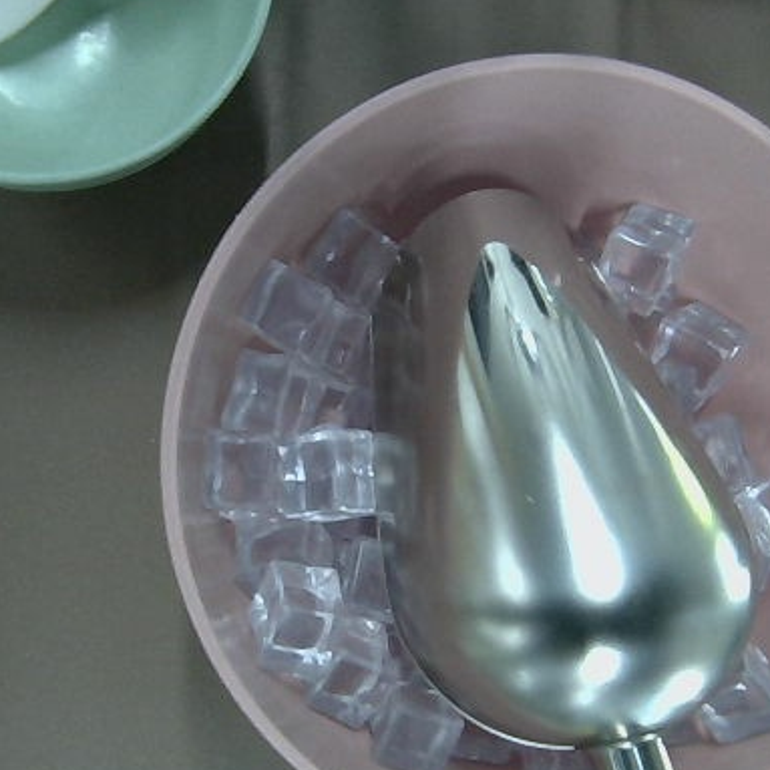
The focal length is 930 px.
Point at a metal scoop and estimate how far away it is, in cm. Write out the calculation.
Location: (563, 537)
Endpoints: (428, 676), (724, 497)
Size in pixels = √((724 - 428)² + (676 - 497)²) = 346 px
True size ≈ 8.7 cm
Distance from the camera = focal length × true size / size in pixels = 930 × 8.7 / 346 = 23.4 cm
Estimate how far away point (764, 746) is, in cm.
24.9
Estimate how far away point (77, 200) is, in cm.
30.7
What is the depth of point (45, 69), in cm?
30.1
